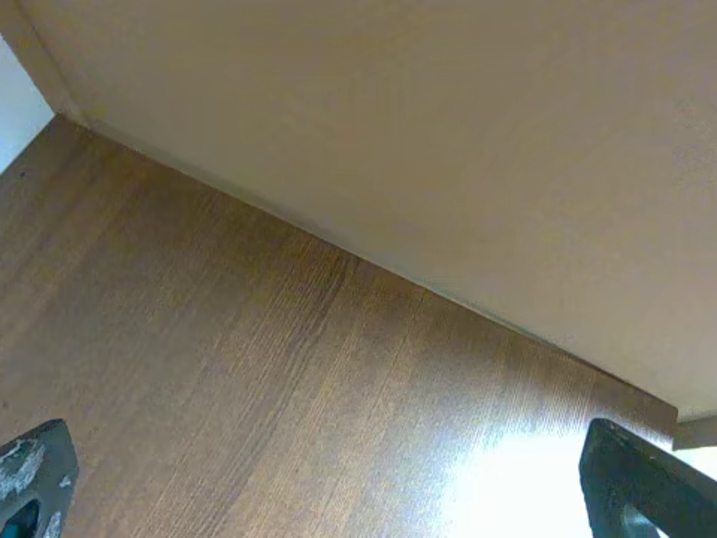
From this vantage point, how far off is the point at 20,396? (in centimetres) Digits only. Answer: 45.3
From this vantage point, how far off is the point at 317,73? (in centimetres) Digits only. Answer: 34.3
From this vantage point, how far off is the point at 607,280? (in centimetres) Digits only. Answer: 40.2
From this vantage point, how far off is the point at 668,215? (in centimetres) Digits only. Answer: 31.8
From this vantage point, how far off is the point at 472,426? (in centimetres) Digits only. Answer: 50.2
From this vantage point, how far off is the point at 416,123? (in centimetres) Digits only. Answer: 34.4
